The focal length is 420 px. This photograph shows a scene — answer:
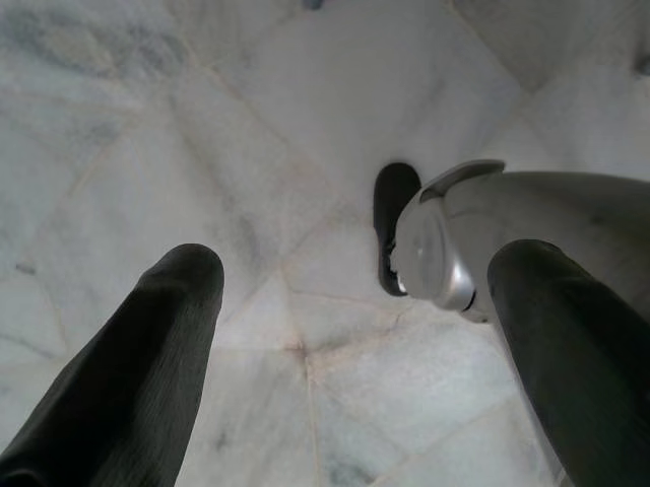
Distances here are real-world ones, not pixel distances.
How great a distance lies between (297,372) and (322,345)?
0.194 ft

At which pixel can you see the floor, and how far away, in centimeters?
[203, 122], 57.2 centimeters

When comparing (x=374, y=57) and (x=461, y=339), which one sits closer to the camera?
(x=374, y=57)

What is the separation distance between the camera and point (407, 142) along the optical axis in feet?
1.858

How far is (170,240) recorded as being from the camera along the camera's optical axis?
1.985 ft

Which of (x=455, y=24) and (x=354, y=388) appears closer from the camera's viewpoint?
(x=455, y=24)

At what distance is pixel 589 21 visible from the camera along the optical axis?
0.560m

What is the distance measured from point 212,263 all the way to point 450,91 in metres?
0.536

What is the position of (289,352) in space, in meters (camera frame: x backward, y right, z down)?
(-0.625, -0.058, 0.166)

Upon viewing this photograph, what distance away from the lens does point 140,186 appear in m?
0.592

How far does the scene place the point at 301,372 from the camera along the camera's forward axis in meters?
0.629

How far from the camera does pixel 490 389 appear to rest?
0.623m

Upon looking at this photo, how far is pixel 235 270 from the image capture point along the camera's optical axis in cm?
60.8

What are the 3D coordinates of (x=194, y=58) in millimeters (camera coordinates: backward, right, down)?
(-560, -181, -249)

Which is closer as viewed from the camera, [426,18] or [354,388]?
[426,18]

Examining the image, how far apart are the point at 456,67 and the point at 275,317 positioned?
1.409ft

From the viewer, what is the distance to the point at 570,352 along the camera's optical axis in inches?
2.83

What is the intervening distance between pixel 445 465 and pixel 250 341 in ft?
1.185
